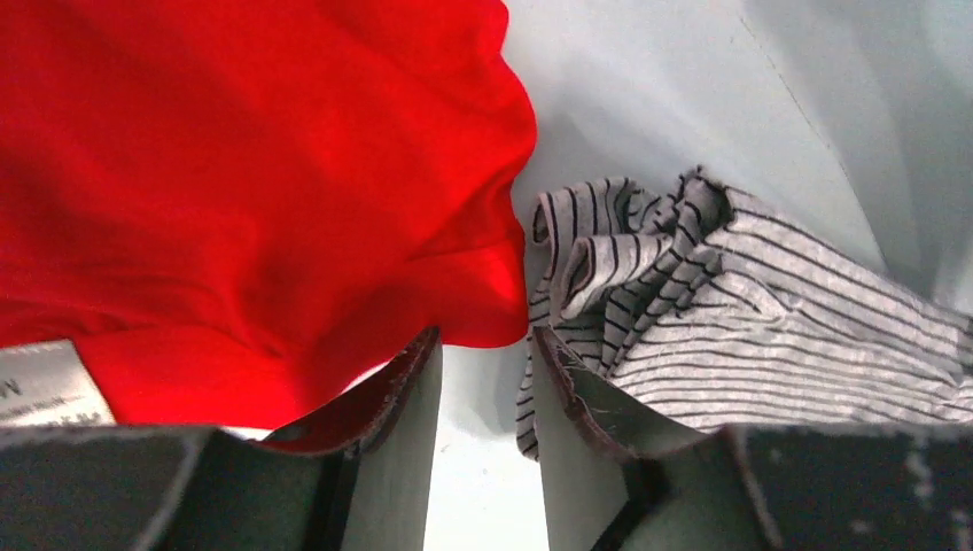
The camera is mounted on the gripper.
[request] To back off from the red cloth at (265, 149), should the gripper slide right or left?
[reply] Right
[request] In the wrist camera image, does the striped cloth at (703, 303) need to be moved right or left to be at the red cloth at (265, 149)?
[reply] Left
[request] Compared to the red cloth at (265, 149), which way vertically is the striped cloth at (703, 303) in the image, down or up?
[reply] Down
